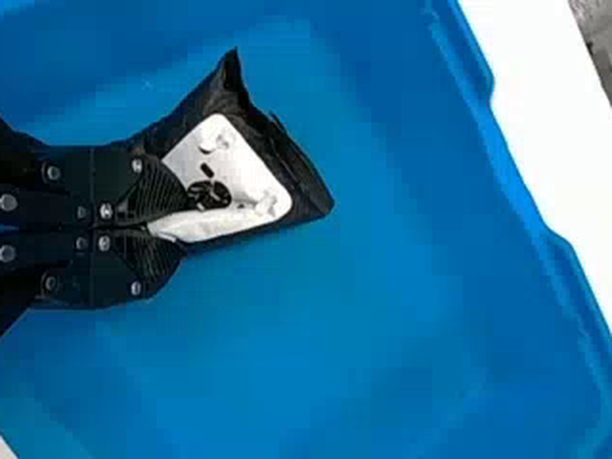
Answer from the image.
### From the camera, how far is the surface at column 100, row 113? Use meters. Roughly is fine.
0.21

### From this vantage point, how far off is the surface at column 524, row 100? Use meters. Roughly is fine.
0.30

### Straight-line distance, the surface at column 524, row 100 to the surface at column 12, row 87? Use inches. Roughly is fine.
12

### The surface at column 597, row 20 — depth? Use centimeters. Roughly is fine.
142

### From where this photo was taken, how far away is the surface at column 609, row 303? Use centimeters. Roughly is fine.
32

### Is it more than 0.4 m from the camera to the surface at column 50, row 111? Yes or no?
No

